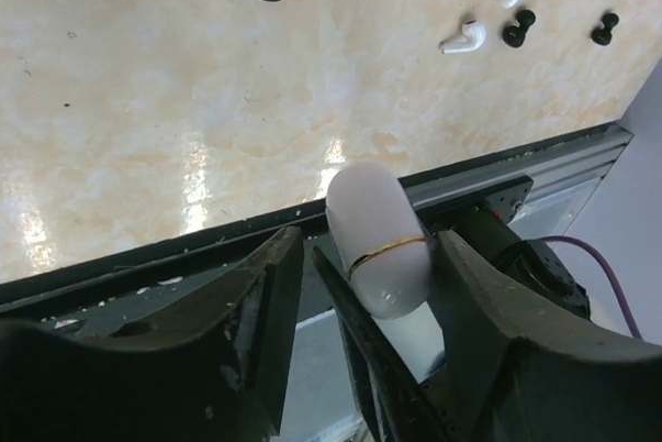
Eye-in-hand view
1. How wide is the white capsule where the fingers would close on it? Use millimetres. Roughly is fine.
25
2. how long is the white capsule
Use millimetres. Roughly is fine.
46
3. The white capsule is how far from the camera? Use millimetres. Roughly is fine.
132
